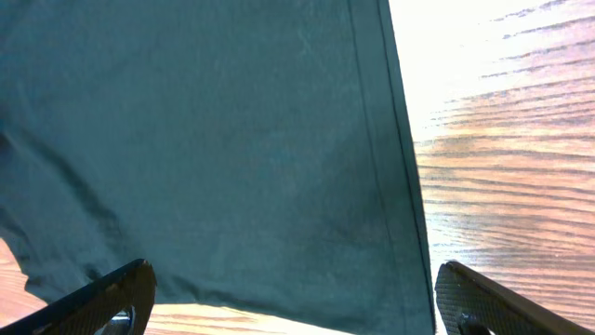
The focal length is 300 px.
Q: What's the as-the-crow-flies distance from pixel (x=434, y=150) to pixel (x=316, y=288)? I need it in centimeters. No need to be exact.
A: 14 centimeters or so.
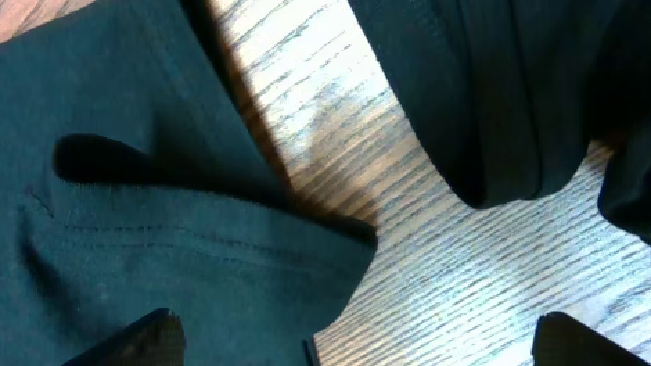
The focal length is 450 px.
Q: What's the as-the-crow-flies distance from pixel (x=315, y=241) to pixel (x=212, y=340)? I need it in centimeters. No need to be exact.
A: 5 centimeters or so.
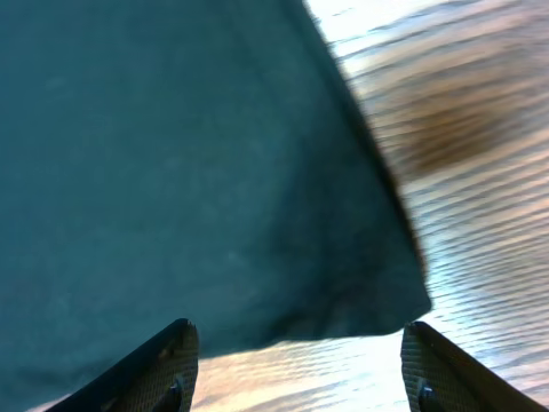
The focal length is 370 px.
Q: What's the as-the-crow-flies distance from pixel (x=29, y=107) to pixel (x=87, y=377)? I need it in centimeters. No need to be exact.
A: 15 centimeters or so.
